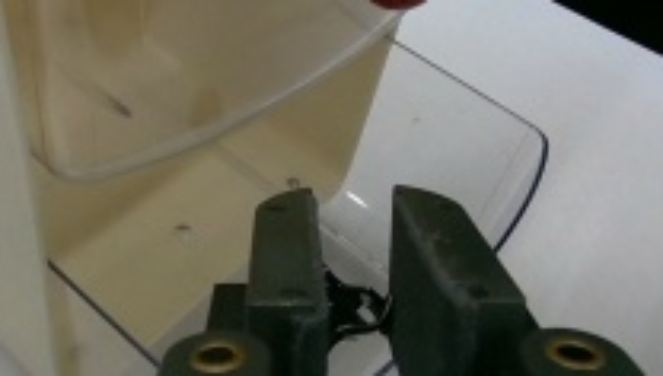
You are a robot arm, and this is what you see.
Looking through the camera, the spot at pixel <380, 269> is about 9.8 in away.
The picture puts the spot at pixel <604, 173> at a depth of 12.5 in.
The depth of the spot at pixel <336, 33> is 5.5 in.
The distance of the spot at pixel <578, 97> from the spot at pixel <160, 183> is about 8.7 in.
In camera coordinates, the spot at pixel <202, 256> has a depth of 8.6 in.
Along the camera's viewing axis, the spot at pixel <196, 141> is 5.2 in out.
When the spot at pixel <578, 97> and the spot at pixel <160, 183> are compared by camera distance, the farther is the spot at pixel <578, 97>.
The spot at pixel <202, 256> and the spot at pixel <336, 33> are 4.1 in apart.
